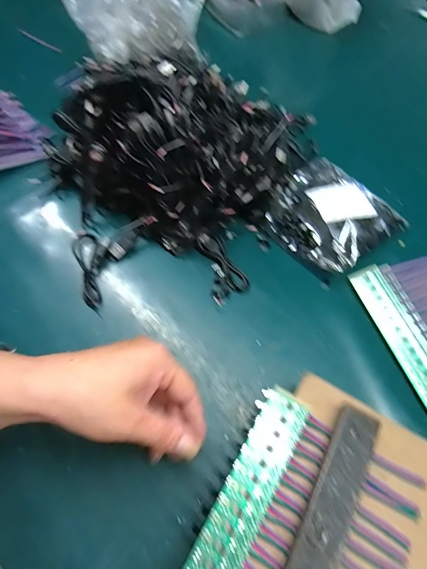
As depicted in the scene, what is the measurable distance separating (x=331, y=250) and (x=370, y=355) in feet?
0.390

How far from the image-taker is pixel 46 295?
1.211 ft

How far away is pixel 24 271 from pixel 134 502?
254mm

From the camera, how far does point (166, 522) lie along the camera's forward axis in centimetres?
27.5

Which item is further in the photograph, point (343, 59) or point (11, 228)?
point (343, 59)

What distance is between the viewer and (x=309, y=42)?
670 mm

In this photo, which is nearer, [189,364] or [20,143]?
[189,364]

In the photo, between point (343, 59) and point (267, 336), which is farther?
point (343, 59)

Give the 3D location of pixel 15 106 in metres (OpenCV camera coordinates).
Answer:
(-0.285, -0.256, 0.514)

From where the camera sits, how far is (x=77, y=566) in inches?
10.20

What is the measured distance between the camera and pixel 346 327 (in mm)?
357

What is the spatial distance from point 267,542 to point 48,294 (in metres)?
0.296

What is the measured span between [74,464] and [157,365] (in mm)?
126

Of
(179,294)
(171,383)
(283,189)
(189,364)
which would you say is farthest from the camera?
(283,189)

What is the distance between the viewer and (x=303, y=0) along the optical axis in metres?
0.611

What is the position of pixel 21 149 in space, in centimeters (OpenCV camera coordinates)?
(-24.9, -17.5, 46.4)

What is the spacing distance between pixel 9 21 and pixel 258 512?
892 millimetres

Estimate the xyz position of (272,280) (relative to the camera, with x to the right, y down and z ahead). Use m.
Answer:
(0.065, -0.005, 0.386)

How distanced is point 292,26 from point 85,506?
78.6 cm

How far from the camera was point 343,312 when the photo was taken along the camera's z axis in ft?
1.198

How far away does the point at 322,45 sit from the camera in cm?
67.3

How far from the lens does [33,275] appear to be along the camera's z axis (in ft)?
1.245

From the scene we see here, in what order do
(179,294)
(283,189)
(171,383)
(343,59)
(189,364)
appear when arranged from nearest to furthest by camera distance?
(171,383)
(189,364)
(179,294)
(283,189)
(343,59)
